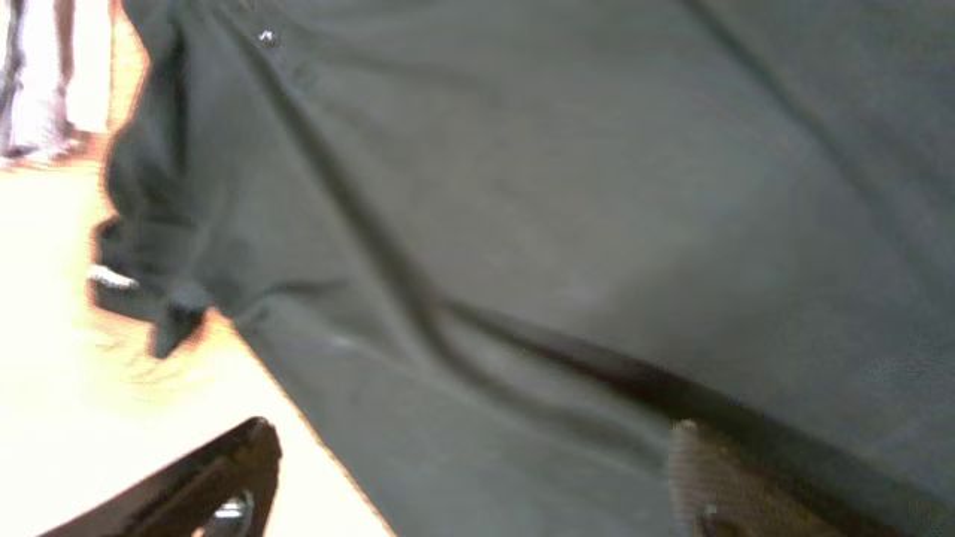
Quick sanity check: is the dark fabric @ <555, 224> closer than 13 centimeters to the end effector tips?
No

